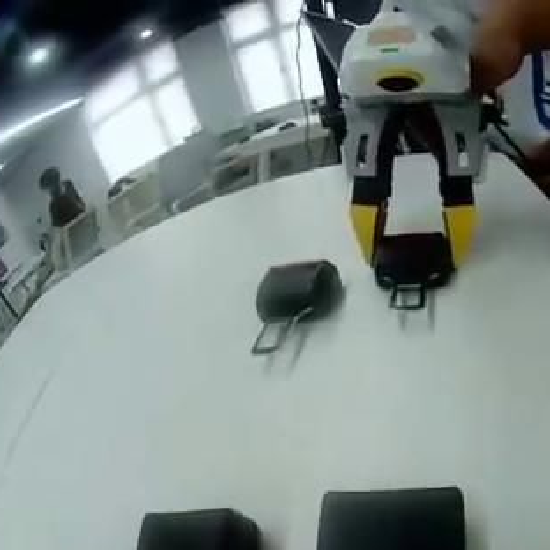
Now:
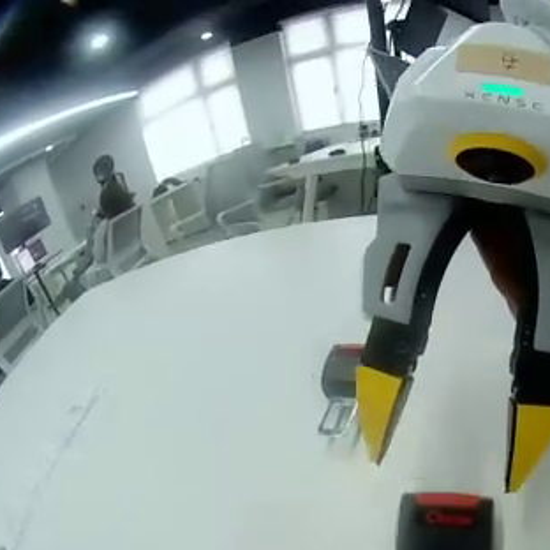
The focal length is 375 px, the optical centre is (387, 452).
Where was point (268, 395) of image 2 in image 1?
[207, 333]
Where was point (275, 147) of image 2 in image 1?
[226, 131]
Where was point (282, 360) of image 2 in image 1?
[223, 299]
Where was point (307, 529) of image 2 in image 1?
[243, 455]
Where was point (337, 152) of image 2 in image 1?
[287, 126]
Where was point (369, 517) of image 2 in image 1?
[311, 431]
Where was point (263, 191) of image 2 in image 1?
[217, 174]
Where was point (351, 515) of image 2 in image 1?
[291, 432]
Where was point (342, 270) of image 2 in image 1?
[287, 215]
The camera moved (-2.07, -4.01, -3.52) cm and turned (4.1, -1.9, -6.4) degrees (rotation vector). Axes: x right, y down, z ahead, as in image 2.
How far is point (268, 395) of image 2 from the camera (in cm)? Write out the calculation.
Same point in image 1: (207, 333)
Lens distortion: too large to triangulate
Depth by eye ~ 29.8 cm
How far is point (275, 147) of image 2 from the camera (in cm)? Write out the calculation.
Same point in image 1: (226, 131)
Lens distortion: too large to triangulate
Depth by eye ~ 188.9 cm
